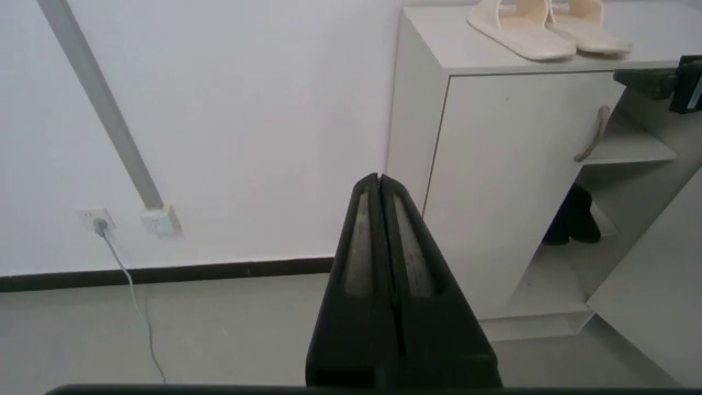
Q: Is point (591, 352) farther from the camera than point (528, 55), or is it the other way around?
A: Point (591, 352)
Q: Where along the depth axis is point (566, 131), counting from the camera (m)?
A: 0.445 m
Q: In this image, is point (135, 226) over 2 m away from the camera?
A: No
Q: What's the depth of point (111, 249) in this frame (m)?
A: 0.831 m
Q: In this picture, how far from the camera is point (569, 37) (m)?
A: 0.402 m
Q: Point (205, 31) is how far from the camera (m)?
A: 0.560 m
